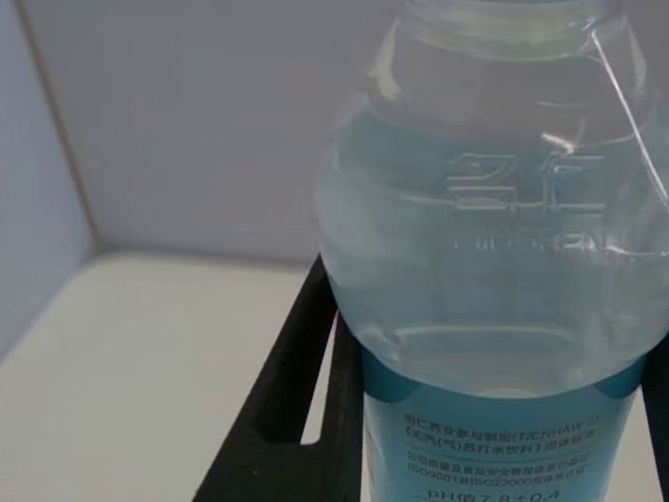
camera to pixel [240, 190] distance pls
A. 0.085 metres
B. 0.177 metres
C. 0.041 metres
D. 0.367 metres
=> D
Distance of pixel [40, 469] from the lens?
A. 0.142 metres
B. 0.100 metres
C. 0.202 metres
D. 0.288 metres
=> D
What's the 3D distance pixel [519, 466] to pixel [255, 3]?
A. 0.125 metres
B. 0.531 metres
C. 0.061 metres
D. 0.258 metres
=> D
Not the pixel distance, the real one: how far is pixel [103, 242] from pixel [409, 454]?
A. 0.342 metres
B. 0.158 metres
C. 0.073 metres
D. 0.033 metres
=> A
I'd like the distance from the camera to pixel [255, 3].
A. 0.174 metres
B. 0.905 metres
C. 0.301 metres
D. 0.522 metres
=> C
How far back from the lens is pixel [519, 466]?
A. 0.189 metres
B. 0.100 metres
C. 0.028 metres
D. 0.053 metres
=> B
Pixel [160, 365] — depth?
A. 0.334 metres
B. 0.696 metres
=> A
